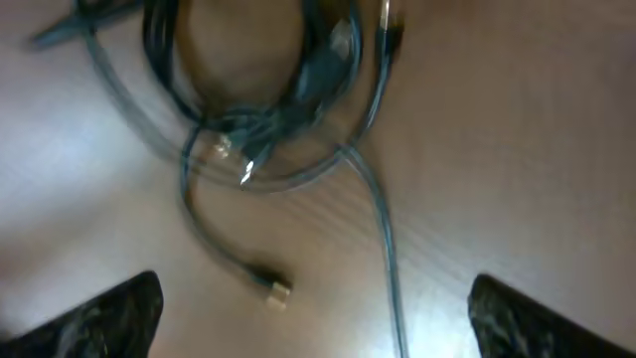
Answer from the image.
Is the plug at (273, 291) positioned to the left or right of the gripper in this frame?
Left.
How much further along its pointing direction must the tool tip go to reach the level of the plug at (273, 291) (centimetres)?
About 11.8 centimetres.
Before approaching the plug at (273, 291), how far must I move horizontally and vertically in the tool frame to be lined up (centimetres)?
Left: 3.3 centimetres; down: 11.3 centimetres.
